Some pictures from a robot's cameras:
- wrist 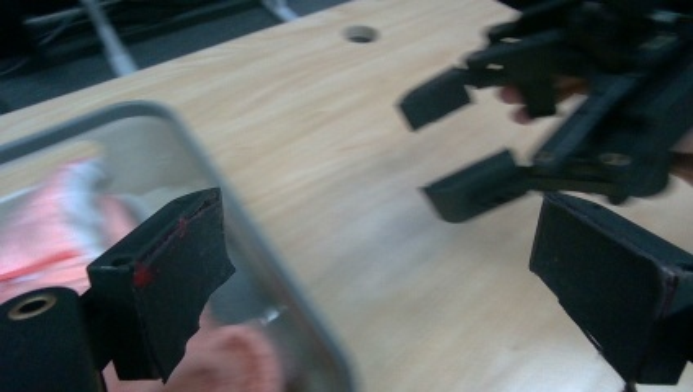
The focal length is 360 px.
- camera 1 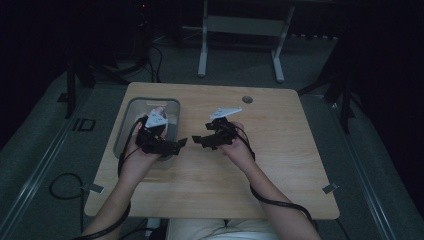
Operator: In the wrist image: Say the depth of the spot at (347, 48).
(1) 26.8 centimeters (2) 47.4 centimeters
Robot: (2) 47.4 centimeters
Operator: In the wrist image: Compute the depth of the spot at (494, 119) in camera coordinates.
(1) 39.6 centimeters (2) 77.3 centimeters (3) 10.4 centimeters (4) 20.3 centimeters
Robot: (1) 39.6 centimeters
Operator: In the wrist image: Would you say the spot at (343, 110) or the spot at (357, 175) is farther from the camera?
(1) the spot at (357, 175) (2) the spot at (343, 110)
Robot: (2) the spot at (343, 110)
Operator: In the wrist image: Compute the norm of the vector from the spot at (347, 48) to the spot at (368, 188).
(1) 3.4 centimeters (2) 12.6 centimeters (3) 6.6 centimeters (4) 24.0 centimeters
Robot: (4) 24.0 centimeters
